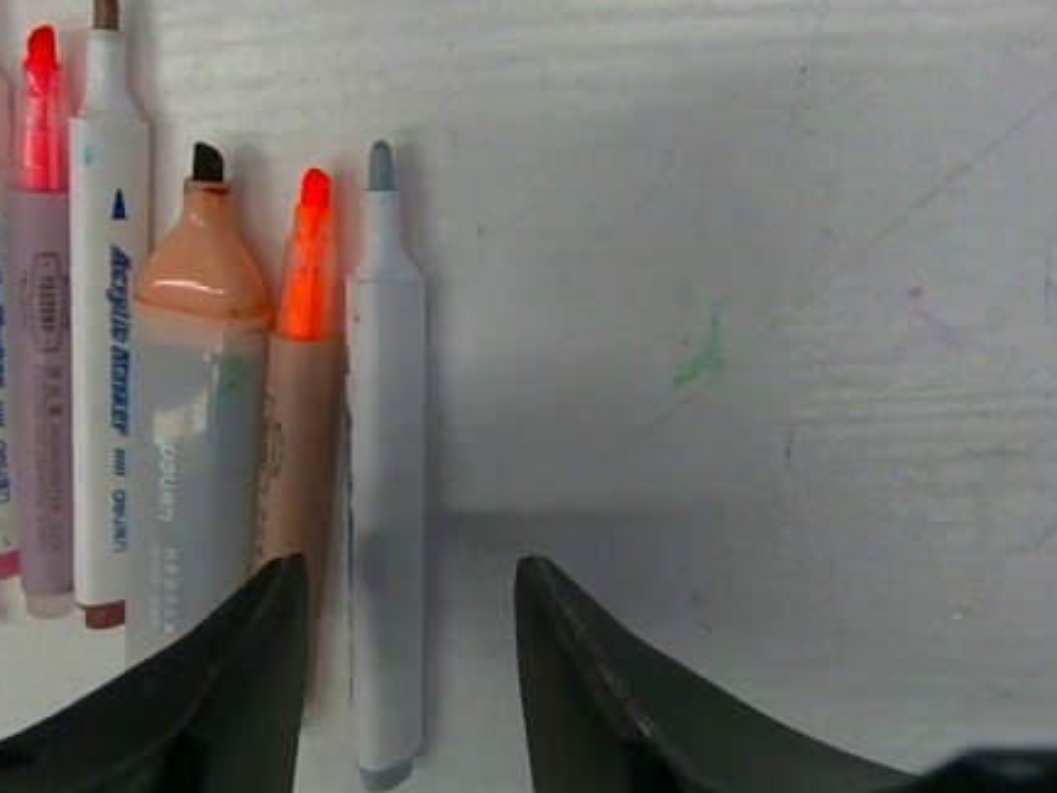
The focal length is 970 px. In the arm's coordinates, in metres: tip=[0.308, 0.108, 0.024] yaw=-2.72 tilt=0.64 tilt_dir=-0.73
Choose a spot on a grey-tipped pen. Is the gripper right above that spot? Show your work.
Grey-tipped pen: pixel (387, 476)
Going straight down, the gripper lands at: (433, 502)
Gap right in the image ≈ -0.008 m
Gap up in the image ≈ 0.005 m
Image right, in the arm's axes = (cos(yaw), sin(yaw)) = (cos(-2.72), sin(-2.72)) = (-0.912, -0.409)
Image up, in the arm's axes = (-sin(yaw), cos(yaw)) = (0.409, -0.912)
Move = gap right · image right + gap up · image up = -0.008 · (-0.912, -0.409) + 0.005 · (0.409, -0.912) = (0.009, -0.001) m
Goal = tip + move = (0.308, 0.108) + (0.009, -0.001) = (0.317, 0.107) m
Distance to move = √(0.009² + (-0.001)²) = 0.009 m
Lined up (within 0.02 m)? 0.009 < 0.02, so yes
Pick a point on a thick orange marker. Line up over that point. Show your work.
Thick orange marker: pixel (199, 405)
Going straight down, the gripper lands at: (433, 502)
Gap right in the image ≈ -0.037 m
Gap up in the image ≈ 0.017 m
Image right, in the arm's axes = (cos(yaw), sin(yaw)) = (cos(-2.72), sin(-2.72)) = (-0.912, -0.409)
Image up, in the arm's axes = (-sin(yaw), cos(yaw)) = (0.409, -0.912)
Move = gap right · image right + gap up · image up = -0.037 · (-0.912, -0.409) + 0.017 · (0.409, -0.912) = (0.041, 0.000) m
Goal = tip + move = (0.308, 0.108) + (0.041, 0.000) = (0.349, 0.108) m
Distance to move = √(0.041² + 0.000²) = 0.041 m
Lined up before moving (within 0.02 m)? 0.041 ≥ 0.02, so no
